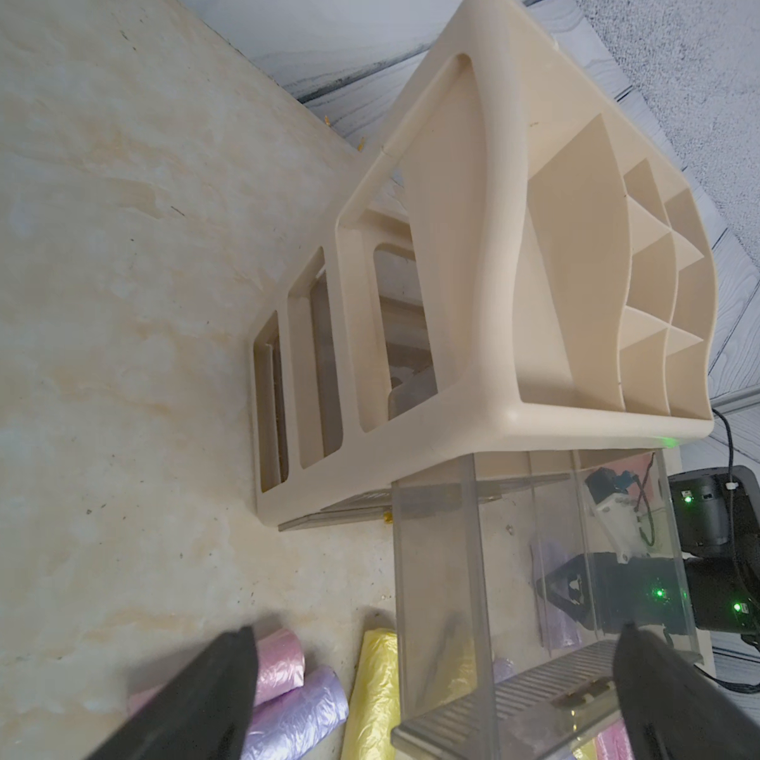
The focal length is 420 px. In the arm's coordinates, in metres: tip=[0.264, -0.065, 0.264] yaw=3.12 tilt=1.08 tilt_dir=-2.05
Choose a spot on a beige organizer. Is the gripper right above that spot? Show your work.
Beige organizer: pixel (459, 264)
Going straight down, the gripper lands at: (175, 628)
Offset right in the image ~ 0.028 m
Offset up in the image ~ 0.126 m
Image right, in the arm's axes = (cos(yaw), sin(yaw)) = (cos(3.12), sin(3.12)) = (-1.000, 0.022)
Image up, in the arm's axes = (-sin(yaw), cos(yaw)) = (-0.022, -1.000)
Move = offset right * image right + offset up * image up = 0.028 * (-1.000, 0.022) + 0.126 * (-0.022, -1.000) = (-0.031, -0.125) m
Target = tip + move = (0.264, -0.065) + (-0.031, -0.125) = (0.233, -0.190) m
Distance to move = sqrt((-0.031)**2 + (-0.125)**2) = 0.129 m
Lined up (within 0.02 m)? 0.129 >= 0.02, so no
